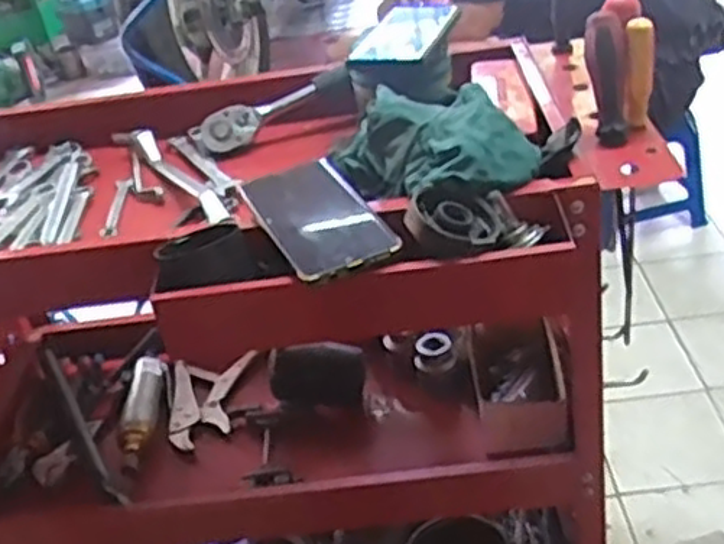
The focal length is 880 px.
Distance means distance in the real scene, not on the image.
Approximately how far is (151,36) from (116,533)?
34.17 inches

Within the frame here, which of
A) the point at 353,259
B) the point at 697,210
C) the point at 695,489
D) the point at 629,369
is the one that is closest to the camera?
the point at 353,259

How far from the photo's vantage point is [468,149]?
0.646 metres

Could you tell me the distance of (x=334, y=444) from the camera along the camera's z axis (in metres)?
0.965

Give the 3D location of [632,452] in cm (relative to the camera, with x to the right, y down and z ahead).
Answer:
(39.9, 26.6, 129.6)

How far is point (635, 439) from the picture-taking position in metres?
1.311

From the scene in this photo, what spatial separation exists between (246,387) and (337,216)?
450mm

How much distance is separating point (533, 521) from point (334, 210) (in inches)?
23.66

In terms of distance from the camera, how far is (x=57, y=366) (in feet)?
3.617

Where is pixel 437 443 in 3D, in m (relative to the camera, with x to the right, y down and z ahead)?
(0.083, 0.188, 0.969)

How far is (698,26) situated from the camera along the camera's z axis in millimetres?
1434

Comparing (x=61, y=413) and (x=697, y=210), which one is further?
(x=697, y=210)

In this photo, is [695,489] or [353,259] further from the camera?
[695,489]

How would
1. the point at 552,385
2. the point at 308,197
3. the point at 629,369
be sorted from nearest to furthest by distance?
1. the point at 308,197
2. the point at 552,385
3. the point at 629,369

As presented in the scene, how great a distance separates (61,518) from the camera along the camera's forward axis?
0.894m

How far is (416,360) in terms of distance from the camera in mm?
987

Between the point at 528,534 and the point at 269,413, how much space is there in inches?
13.98

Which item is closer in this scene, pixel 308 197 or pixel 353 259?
pixel 353 259

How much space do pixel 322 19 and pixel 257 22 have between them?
0.553 meters

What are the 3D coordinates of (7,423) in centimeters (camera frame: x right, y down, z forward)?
(-40.9, 17.4, 103.0)

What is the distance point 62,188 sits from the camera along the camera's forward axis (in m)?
0.861

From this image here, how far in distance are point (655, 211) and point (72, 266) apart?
1.181 m

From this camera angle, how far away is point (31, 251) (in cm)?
76.9
